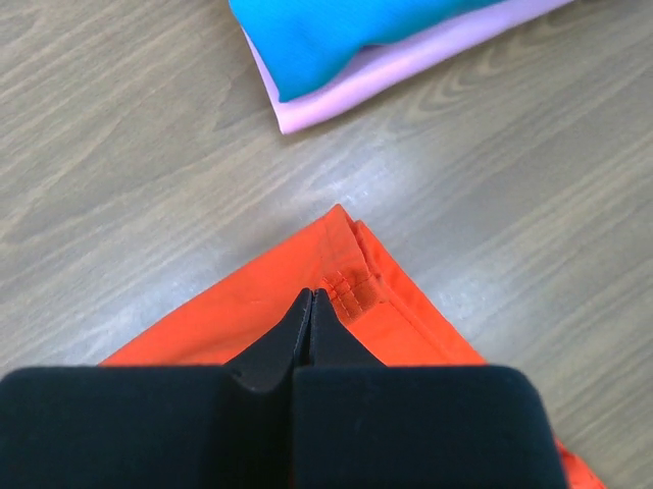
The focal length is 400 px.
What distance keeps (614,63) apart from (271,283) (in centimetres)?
24.9

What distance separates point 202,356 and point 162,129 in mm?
133

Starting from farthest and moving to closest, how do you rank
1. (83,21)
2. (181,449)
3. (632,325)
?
(632,325)
(83,21)
(181,449)

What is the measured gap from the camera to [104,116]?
0.732 ft

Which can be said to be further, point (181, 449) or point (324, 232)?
point (324, 232)

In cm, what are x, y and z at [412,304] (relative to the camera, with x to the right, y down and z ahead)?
(4.8, 3.3, 23.2)

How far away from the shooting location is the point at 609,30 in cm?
24.2

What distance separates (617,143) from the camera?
9.60 inches

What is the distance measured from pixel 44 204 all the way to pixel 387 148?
0.646 ft

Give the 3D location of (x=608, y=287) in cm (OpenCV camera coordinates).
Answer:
(17.3, 2.5, 24.5)

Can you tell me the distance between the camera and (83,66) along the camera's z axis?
22.2 centimetres

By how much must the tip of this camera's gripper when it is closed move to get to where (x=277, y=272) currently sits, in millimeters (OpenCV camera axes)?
(-25, -4, 87)

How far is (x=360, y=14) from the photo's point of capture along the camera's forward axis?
15.7cm

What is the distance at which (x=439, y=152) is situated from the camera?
23.6 centimetres

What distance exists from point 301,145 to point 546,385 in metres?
0.21

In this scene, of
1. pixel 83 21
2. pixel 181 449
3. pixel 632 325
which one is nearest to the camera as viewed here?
pixel 181 449

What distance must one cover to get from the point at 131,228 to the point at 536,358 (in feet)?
0.82

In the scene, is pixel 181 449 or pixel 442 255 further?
pixel 442 255

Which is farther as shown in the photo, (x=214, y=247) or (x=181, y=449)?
(x=214, y=247)

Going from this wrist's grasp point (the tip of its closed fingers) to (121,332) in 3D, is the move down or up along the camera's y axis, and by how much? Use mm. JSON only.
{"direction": "down", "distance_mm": 29}

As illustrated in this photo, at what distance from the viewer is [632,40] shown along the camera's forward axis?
0.24 meters

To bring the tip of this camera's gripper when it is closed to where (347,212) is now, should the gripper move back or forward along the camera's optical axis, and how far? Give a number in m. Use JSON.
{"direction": "forward", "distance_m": 0.084}

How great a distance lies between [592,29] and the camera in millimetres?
242

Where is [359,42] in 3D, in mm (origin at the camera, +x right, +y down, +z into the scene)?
(12, -83, 162)

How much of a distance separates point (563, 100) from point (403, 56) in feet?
0.39

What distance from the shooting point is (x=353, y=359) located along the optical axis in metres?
0.08

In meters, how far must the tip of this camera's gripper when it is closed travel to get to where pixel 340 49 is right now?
0.10
